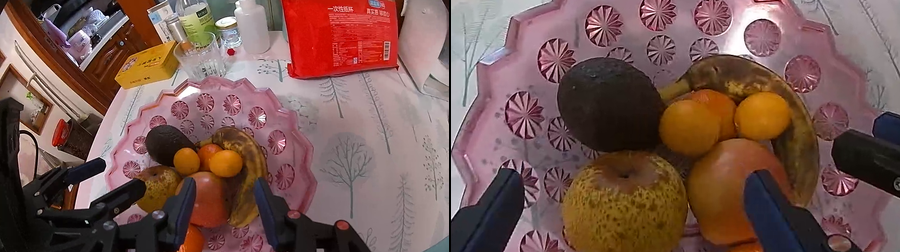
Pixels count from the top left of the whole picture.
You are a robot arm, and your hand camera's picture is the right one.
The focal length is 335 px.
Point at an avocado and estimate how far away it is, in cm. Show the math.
Location: (610, 104)
Edge pixels: (557, 105), (665, 105)
Size in the image = 665 - 557 = 108 px
Actual size ≈ 6.3 cm
Depth = focal length × actual size / size in the image = 335 × 6.3 / 108 = 19.5 cm
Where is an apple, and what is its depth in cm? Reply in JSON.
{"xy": [724, 190], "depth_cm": 16.9}
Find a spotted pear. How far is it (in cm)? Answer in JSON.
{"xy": [624, 209], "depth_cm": 15.3}
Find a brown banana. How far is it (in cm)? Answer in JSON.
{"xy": [802, 147], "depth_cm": 20.0}
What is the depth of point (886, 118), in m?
0.141
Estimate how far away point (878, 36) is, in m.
0.330
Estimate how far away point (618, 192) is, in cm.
15.8
